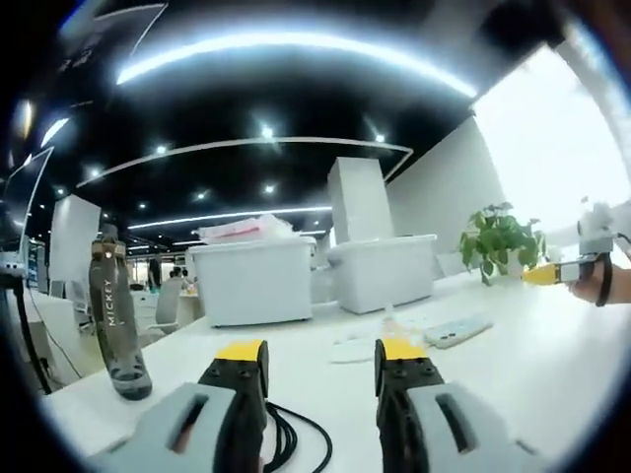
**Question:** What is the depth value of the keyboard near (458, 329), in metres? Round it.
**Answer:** 0.3 m

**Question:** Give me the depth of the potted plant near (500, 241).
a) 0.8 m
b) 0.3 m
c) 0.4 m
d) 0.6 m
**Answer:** d

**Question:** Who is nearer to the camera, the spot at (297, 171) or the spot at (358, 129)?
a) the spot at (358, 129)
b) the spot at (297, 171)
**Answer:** a

